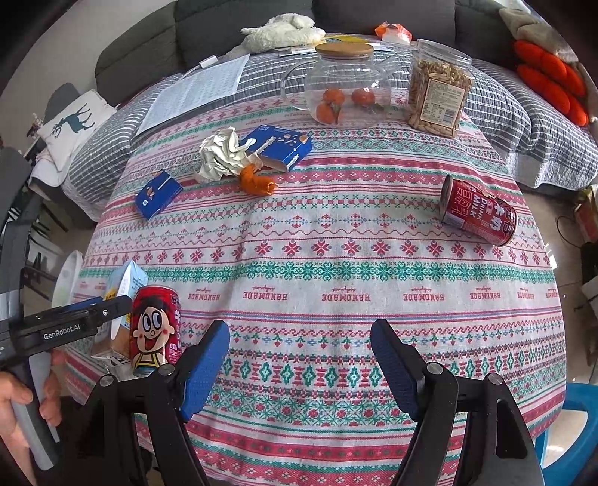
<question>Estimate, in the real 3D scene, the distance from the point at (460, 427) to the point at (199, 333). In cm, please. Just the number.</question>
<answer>25.9</answer>
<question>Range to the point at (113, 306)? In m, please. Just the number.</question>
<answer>0.159</answer>
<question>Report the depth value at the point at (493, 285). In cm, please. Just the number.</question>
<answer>17.0</answer>
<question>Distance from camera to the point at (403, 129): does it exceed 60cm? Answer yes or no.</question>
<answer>no</answer>
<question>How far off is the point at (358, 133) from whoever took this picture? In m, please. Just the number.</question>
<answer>0.290</answer>
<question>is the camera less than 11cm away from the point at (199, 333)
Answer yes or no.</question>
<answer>no</answer>
